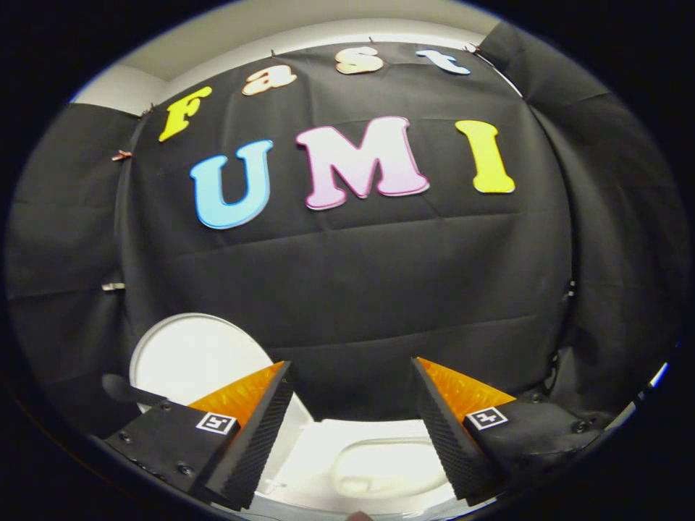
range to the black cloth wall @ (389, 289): 63.6 cm
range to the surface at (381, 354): 66.4 cm
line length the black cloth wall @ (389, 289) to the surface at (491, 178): 51.2 cm
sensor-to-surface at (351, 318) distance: 65.2 cm
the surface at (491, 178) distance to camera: 57.8 cm
